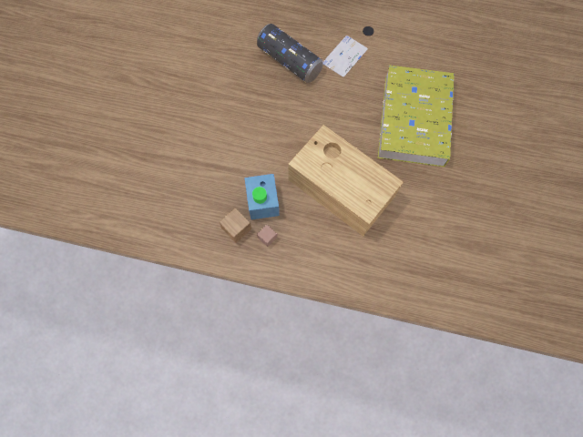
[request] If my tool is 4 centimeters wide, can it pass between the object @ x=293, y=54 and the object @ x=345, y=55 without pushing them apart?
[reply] no
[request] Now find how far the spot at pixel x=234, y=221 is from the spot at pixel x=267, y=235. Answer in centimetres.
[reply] 6 centimeters
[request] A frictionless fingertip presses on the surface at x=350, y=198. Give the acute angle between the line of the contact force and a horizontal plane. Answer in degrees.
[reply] 90°
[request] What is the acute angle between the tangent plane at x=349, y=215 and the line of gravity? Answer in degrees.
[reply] 1°
